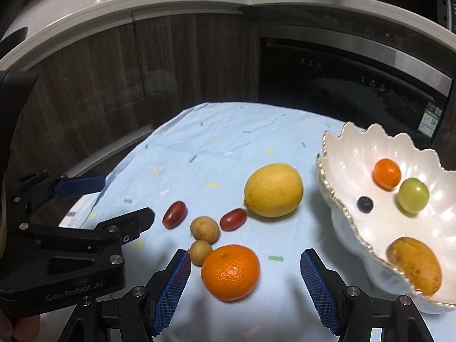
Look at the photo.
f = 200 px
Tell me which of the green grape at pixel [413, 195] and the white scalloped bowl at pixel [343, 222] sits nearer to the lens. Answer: the white scalloped bowl
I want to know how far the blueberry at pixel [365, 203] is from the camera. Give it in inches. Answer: 7.9 in
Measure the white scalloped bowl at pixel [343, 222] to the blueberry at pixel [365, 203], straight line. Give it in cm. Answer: 9.9 cm
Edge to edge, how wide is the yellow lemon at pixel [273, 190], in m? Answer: 0.059 m
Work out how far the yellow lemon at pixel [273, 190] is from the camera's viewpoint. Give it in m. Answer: 0.180 m
